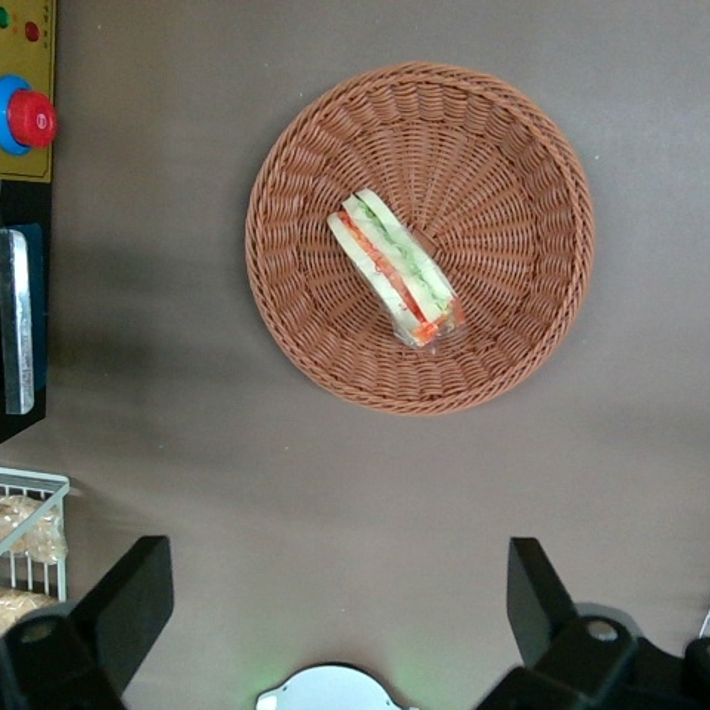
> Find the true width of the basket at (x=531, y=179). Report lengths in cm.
29.4 centimetres
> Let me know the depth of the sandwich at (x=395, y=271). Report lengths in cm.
44.8 centimetres
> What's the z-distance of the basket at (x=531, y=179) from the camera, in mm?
494 millimetres
